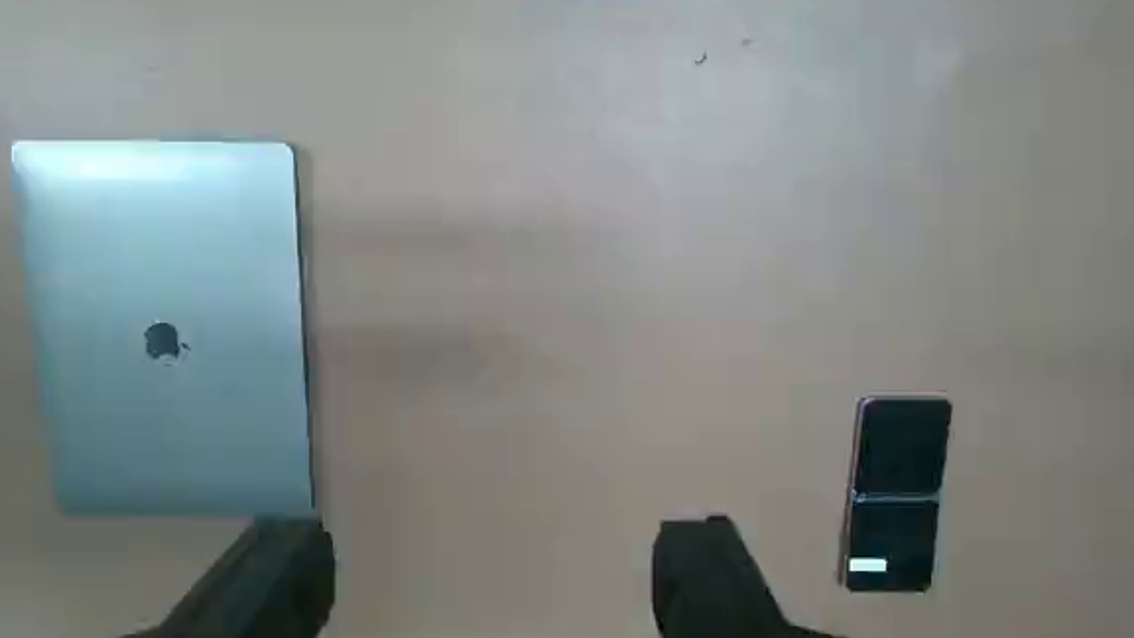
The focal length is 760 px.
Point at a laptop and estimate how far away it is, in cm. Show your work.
Location: (164, 253)
Edge pixels: (152, 142), (174, 512)
Apparent size = sqrt((174 - 152)^2 + (512 - 142)^2) = 371 px
True size ≈ 29.9 cm
Depth = focal length * true size / apparent size = 760 * 29.9 / 371 = 61.3 cm
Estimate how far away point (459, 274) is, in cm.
58.9
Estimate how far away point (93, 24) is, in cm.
55.3
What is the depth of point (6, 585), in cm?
64.3
